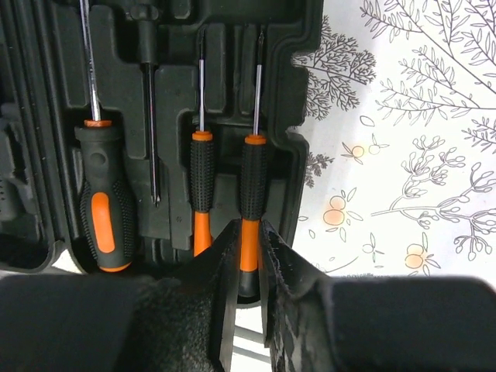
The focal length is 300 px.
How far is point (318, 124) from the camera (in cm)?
17.1
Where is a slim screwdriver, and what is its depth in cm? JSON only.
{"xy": [253, 162], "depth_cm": 15.5}
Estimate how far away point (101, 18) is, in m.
0.151
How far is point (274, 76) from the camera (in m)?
0.140
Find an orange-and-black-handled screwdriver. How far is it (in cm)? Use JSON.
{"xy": [202, 174], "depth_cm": 16.5}
